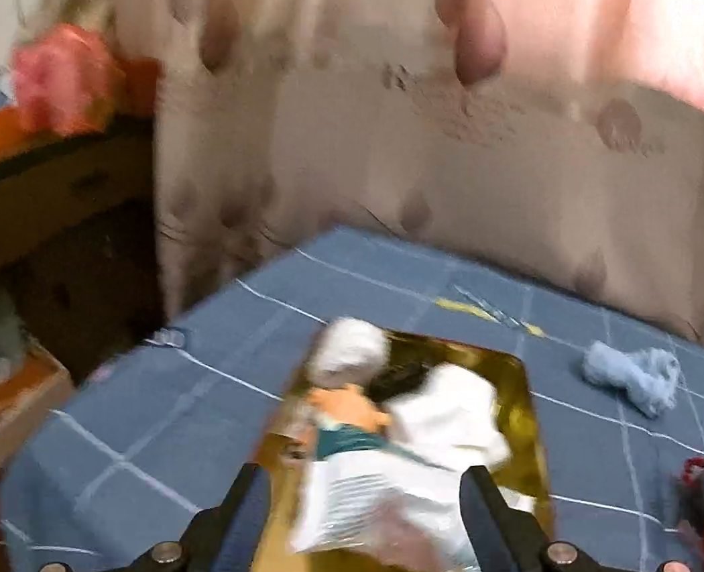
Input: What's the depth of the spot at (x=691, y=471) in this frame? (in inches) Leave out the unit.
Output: 9.7
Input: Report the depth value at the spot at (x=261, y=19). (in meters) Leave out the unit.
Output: 0.595
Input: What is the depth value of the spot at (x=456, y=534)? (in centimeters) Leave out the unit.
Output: 15.5
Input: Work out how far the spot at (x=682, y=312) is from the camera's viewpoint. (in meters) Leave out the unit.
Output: 0.504
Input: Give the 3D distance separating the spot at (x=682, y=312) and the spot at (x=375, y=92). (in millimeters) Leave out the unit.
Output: 597
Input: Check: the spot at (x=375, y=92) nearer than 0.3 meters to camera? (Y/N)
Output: N
